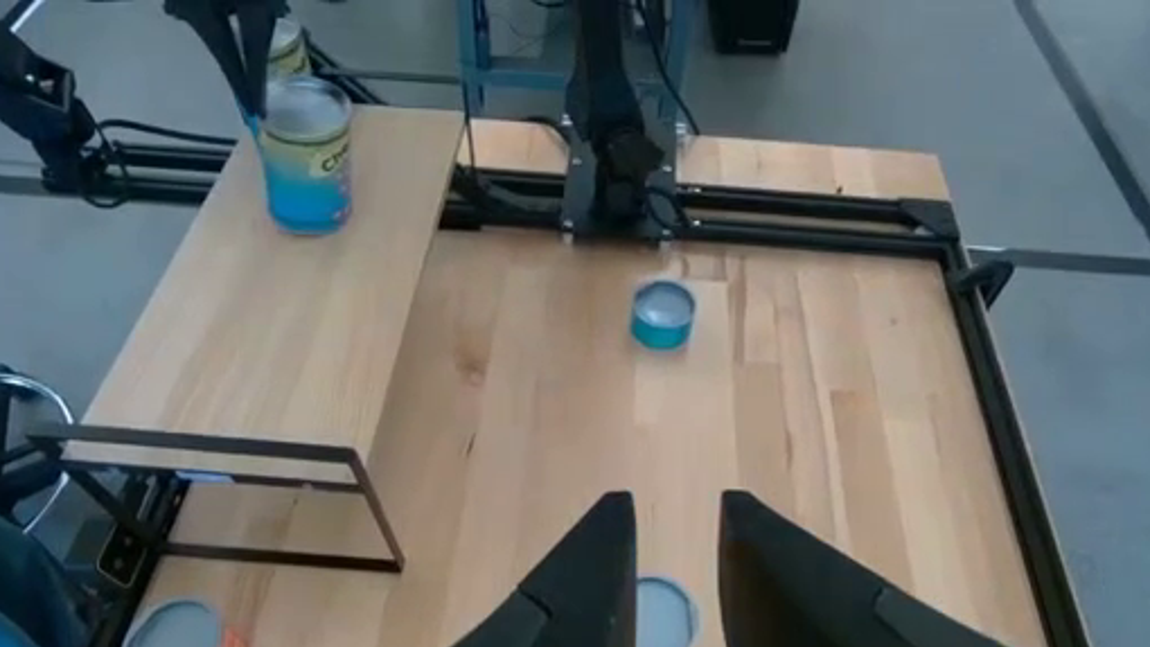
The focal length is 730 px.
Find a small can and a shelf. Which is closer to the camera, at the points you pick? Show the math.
Small can: at (664, 314), depth ≈ 71.6 cm
Shelf: at (285, 339), depth ≈ 52.8 cm
Depths: 52.8 < 71.6
Closer to the camera: shelf
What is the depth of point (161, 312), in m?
0.537
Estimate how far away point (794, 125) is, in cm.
241.4
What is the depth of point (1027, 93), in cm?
259.5
